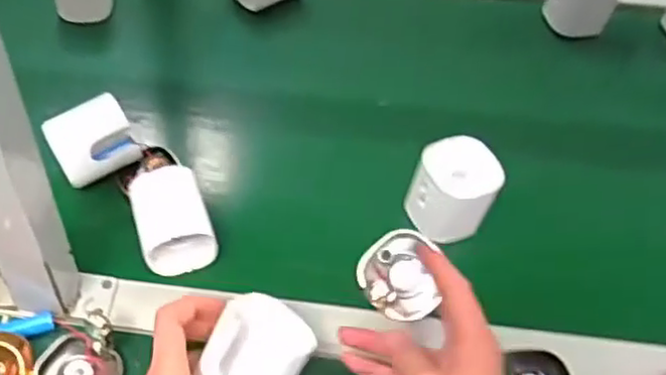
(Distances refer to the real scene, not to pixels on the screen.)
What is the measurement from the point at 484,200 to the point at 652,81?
0.343 metres

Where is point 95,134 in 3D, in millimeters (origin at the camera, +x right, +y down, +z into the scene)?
(-191, -43, 529)

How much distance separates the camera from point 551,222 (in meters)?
0.837

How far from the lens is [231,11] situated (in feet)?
2.442

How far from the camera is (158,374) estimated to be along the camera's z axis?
388mm

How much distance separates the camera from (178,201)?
506 millimetres

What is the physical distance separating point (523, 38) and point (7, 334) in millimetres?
594

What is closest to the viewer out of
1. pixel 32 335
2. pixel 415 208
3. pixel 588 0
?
pixel 32 335

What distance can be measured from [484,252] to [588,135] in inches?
7.19

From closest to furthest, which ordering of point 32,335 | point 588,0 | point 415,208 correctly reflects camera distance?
1. point 32,335
2. point 415,208
3. point 588,0

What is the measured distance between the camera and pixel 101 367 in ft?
1.495

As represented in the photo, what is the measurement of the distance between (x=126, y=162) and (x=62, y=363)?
17.5 centimetres

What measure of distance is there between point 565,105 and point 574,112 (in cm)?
1.3

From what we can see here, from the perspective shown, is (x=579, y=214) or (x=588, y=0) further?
(x=579, y=214)

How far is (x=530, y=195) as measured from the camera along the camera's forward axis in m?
0.853

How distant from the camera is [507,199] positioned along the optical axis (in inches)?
34.28

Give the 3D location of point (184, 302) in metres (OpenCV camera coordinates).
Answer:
(-0.094, 0.073, 0.418)

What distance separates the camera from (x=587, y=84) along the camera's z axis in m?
0.792

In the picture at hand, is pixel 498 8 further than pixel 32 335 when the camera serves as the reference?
Yes

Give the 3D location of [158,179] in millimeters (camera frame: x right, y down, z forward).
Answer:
(-134, -6, 510)

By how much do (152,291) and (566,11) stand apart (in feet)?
1.672

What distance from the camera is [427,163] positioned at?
541mm

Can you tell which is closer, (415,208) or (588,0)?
(415,208)
